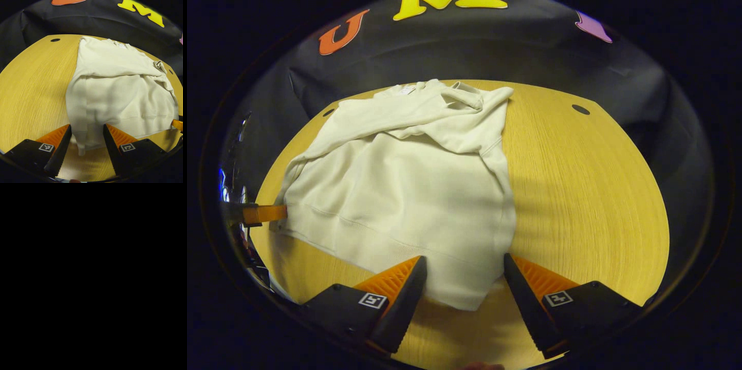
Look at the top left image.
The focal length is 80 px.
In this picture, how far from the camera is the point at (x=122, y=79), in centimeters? Maybe 19.2 centimeters.
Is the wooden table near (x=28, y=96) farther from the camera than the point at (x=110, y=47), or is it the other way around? The point at (x=110, y=47) is the farther one.
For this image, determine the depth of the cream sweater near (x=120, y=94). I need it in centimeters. I'd estimate 16.8 centimeters.
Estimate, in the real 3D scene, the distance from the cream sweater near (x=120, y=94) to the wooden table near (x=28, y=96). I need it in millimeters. roughly 205 millimeters
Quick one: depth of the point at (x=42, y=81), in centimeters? It's 17.1 centimeters away.
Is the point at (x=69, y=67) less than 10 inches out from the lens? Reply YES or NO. YES
